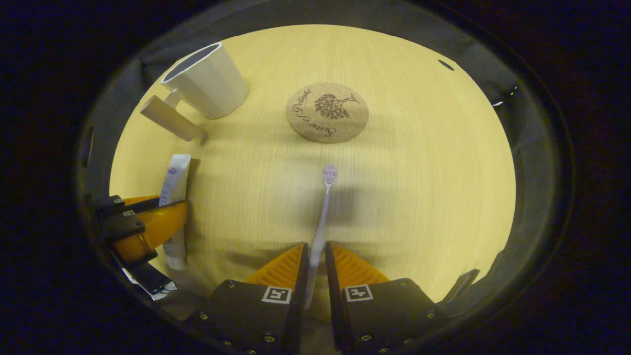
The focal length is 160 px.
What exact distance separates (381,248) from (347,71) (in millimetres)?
253

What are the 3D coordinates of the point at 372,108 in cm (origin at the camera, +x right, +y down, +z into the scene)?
(6.6, -9.6, 15.7)

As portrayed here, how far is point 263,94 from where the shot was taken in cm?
16.1

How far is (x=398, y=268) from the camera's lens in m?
0.132

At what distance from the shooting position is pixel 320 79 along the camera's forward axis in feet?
0.539

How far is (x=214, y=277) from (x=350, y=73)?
1.149 feet

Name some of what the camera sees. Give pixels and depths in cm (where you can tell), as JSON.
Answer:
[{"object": "cup", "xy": [210, 81], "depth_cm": 8.9}, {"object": "toothbrush", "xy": [323, 217], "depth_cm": 13.9}, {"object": "coaster", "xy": [327, 112], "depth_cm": 14.8}, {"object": "toothpaste tube", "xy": [175, 184]}]

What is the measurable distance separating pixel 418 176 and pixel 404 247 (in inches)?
3.42

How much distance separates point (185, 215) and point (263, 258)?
10.3 cm

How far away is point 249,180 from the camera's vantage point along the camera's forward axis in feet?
0.477

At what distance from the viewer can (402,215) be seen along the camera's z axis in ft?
0.458

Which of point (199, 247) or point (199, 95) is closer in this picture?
point (199, 95)

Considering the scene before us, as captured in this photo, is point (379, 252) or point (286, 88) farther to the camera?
point (286, 88)

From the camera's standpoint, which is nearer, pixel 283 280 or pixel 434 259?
pixel 283 280

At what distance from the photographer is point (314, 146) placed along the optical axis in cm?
15.0

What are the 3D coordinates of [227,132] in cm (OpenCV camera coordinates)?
(-10.1, -6.4, 15.3)

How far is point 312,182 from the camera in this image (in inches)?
5.71

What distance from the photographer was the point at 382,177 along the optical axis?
14.5cm
